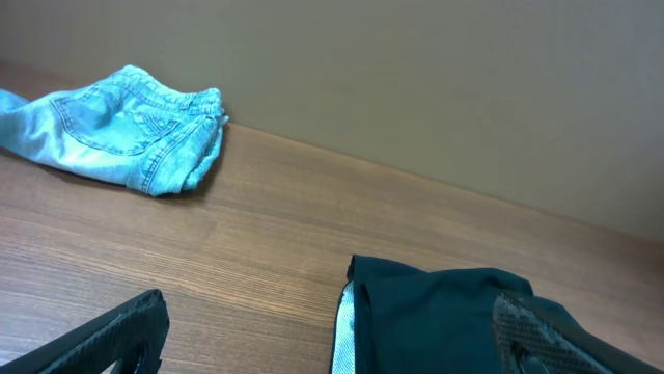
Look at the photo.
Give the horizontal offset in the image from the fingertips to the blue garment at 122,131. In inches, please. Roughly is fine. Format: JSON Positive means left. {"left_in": 10}
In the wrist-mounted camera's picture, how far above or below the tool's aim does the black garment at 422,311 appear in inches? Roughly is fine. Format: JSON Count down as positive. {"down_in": 7}
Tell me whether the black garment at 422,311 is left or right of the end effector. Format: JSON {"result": "right"}
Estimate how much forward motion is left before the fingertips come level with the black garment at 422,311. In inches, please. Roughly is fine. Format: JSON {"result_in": 6}
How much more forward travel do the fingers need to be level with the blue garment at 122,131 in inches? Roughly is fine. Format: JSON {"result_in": 13}
